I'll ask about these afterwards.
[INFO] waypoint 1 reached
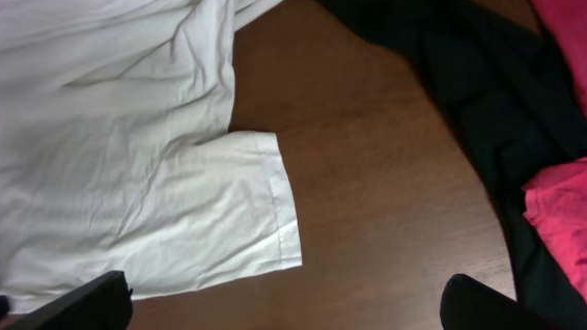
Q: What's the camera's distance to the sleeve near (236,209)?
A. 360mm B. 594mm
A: A. 360mm
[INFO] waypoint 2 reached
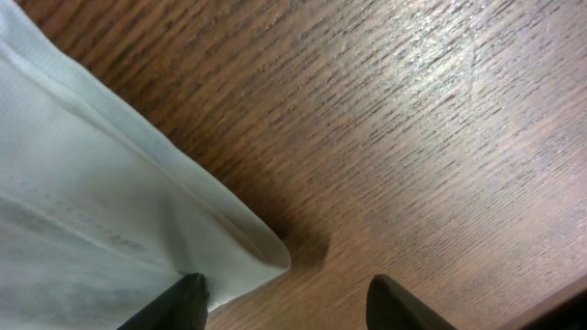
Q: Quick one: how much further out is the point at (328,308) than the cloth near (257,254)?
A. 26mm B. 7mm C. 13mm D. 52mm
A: A. 26mm
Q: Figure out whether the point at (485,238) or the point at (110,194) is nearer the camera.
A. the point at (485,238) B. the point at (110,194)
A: B. the point at (110,194)
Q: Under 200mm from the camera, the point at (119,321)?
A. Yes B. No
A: A. Yes
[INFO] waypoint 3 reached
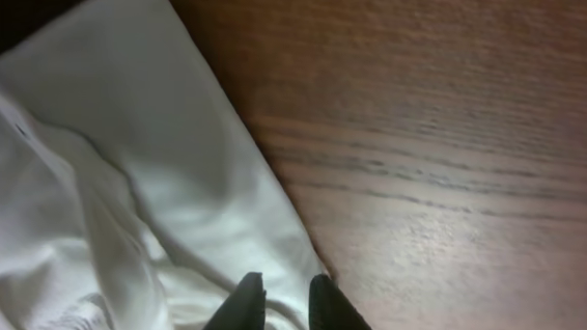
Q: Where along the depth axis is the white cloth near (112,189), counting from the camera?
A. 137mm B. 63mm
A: A. 137mm
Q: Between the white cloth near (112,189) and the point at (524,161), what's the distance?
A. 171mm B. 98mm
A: A. 171mm
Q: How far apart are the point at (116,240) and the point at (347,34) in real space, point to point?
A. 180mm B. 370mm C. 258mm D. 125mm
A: D. 125mm
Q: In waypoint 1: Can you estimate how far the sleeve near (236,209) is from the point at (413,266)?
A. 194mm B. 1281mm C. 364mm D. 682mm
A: A. 194mm
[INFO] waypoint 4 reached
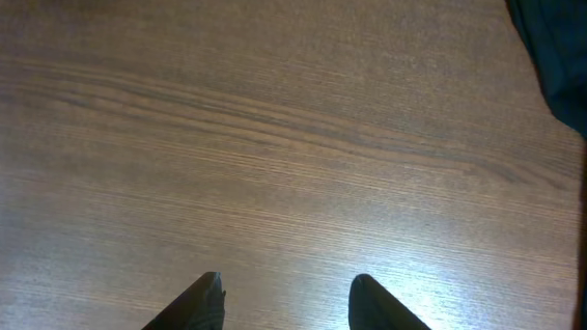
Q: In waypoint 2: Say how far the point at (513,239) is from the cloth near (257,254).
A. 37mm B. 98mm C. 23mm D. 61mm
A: B. 98mm
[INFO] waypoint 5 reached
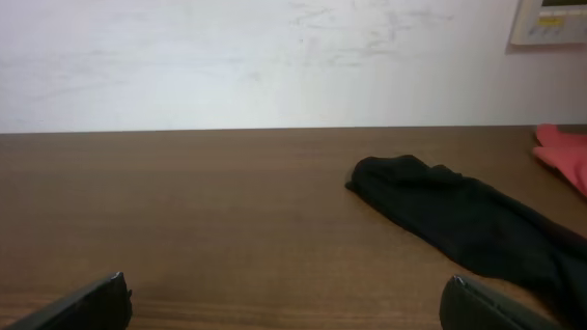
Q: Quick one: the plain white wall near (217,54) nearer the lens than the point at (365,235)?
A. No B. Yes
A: A. No
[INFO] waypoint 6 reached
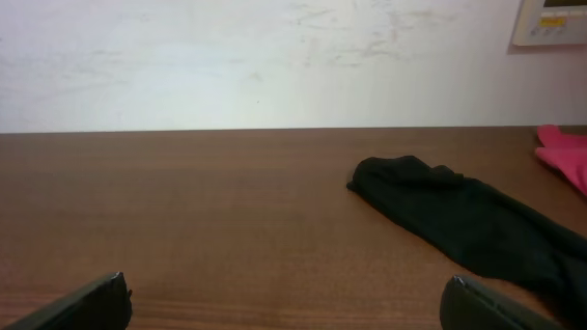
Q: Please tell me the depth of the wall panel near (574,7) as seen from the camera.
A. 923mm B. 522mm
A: B. 522mm
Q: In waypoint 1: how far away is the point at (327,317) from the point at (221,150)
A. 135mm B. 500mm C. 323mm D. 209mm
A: D. 209mm
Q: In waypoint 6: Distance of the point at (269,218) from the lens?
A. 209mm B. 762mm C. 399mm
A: C. 399mm
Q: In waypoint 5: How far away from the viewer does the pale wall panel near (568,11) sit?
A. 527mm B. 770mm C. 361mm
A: A. 527mm
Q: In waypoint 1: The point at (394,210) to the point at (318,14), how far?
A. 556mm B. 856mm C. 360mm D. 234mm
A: D. 234mm
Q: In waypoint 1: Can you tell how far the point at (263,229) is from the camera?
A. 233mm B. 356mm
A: B. 356mm
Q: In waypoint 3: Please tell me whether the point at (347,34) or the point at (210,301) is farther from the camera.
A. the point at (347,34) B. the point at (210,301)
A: B. the point at (210,301)
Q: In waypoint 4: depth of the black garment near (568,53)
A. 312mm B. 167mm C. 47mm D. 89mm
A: A. 312mm
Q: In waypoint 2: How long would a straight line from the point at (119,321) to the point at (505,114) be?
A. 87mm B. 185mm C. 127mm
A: C. 127mm
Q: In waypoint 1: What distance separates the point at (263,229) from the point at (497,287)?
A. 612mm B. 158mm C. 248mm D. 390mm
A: C. 248mm
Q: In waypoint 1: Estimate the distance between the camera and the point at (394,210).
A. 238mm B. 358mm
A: B. 358mm
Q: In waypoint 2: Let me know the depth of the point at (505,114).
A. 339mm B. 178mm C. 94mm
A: C. 94mm
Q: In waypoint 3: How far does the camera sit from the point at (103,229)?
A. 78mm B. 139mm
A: B. 139mm
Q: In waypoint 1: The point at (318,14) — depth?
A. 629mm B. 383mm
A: B. 383mm
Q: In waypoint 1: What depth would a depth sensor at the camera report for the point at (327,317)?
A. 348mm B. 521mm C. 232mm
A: A. 348mm
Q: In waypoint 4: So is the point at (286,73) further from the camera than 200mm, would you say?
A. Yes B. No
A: A. Yes
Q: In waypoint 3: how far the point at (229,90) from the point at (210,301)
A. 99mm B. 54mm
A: A. 99mm
